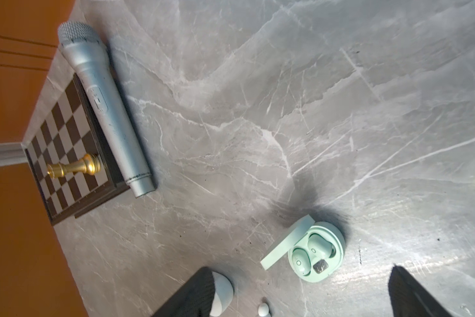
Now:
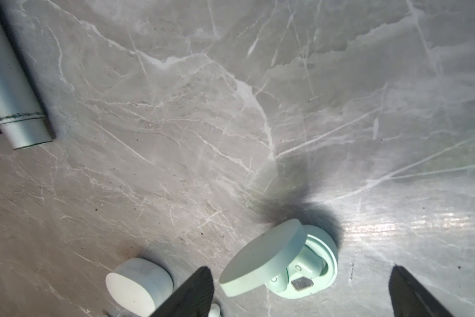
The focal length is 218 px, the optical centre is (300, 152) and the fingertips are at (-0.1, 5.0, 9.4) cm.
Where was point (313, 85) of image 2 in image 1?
[307, 123]
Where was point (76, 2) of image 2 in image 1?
[171, 102]
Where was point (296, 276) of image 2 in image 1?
[315, 261]
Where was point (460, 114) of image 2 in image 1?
[403, 123]
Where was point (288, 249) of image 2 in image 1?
[297, 230]
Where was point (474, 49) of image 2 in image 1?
[399, 82]
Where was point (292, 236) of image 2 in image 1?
[301, 222]
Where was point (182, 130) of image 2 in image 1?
[232, 168]
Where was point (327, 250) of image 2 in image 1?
[333, 236]
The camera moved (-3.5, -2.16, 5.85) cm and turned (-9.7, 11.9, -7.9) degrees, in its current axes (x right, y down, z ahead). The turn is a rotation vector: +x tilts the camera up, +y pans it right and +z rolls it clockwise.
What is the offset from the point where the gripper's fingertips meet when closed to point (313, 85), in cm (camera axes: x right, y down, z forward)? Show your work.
Same point in image 1: (307, 123)
Lens distortion: small
With the camera's turn undone = (307, 123) rotated by (9.7, -11.9, 7.9) degrees = (268, 82)
Shift in x = 268 − 313 = -45 px
Pixels from centre = 268 − 300 = -32 px
Depth = (focal length × move right − pixels from centre × move ahead) ÷ shift = (218 × (-3.5) − (-32) × 5.85) ÷ (-45) = (-763 − (-187.2)) ÷ (-45) = -575.8 ÷ (-45) = 12.8 cm
Right of the camera ≈ 0.8 cm
Down from the camera ≈ -3.7 cm
Offset = (right, down, depth) − fingertips = (0.8, -3.7, 12.8) − (-0.1, 5.0, 9.4) = (0.9, -8.7, 3.4) cm
Is that point where the fingertips would close? no
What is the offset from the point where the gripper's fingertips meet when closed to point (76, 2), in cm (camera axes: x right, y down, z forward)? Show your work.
Same point in image 1: (171, 102)
Lens distortion: small
With the camera's turn undone = (171, 102) rotated by (9.7, -11.9, 7.9) degrees = (101, 23)
Shift in x = 101 − 76 = 25 px
Pixels from centre = 101 − 300 = -199 px
Depth = (focal length × move right − pixels from centre × move ahead) ÷ shift = (218 × (-3.5) − (-199) × 5.85) ÷ 25 = (-763 − (-1164.15)) ÷ 25 = 401.15 ÷ 25 = 16.0 cm
Right of the camera ≈ -16.5 cm
Down from the camera ≈ -10.4 cm
Offset = (right, down, depth) − fingertips = (-16.5, -10.4, 16.0) − (-0.1, 5.0, 9.4) = (-16.4, -15.4, 6.6) cm
Is that point where the fingertips would close? no
